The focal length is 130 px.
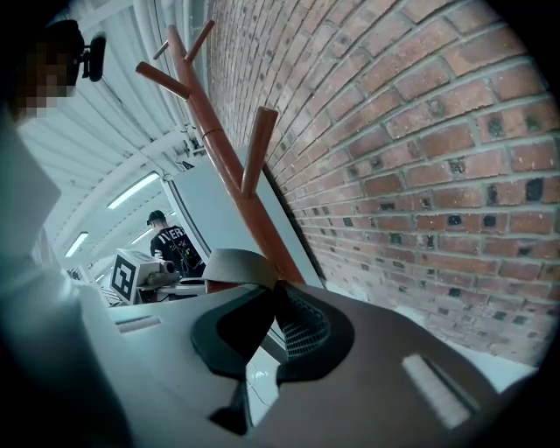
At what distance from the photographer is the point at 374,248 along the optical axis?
1.379ft

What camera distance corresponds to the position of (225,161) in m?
0.140

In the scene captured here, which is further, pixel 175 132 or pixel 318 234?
pixel 175 132

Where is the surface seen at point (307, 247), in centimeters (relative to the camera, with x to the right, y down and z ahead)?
(21.3, 20.4, 97.7)

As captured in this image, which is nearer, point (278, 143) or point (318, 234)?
point (278, 143)

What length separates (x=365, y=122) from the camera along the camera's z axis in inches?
9.41

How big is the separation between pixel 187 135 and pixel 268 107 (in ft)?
5.843

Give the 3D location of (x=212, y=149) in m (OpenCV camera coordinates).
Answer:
(-0.081, -0.085, 0.137)

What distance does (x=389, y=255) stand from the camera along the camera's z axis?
0.370 m

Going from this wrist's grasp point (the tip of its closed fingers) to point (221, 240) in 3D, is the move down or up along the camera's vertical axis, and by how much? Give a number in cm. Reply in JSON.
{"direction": "down", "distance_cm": 5.6}

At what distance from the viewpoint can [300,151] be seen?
50.0cm

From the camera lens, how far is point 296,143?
49.2 centimetres

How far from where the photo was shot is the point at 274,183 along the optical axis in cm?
89.1

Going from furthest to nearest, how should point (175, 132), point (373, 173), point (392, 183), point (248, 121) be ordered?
1. point (175, 132)
2. point (248, 121)
3. point (373, 173)
4. point (392, 183)

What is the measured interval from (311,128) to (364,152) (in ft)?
0.666

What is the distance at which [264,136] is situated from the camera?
0.101 m

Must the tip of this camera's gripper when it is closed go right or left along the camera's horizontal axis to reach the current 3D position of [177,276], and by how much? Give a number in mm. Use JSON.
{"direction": "left", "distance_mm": 174}

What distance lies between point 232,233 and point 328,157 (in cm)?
59.4

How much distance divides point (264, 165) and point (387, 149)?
2.473 ft

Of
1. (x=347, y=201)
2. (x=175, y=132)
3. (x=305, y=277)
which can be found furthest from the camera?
(x=175, y=132)

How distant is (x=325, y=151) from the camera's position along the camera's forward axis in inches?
15.66

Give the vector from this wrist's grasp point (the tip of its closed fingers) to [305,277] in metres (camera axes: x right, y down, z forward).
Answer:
(0.194, 0.356, 0.778)

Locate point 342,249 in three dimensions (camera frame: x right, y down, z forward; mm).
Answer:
(314, 146, 610)

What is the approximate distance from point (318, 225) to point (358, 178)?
14.52 inches

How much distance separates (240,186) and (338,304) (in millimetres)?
143

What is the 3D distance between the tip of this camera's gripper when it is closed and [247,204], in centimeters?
8.8

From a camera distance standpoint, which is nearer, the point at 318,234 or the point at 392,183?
the point at 392,183
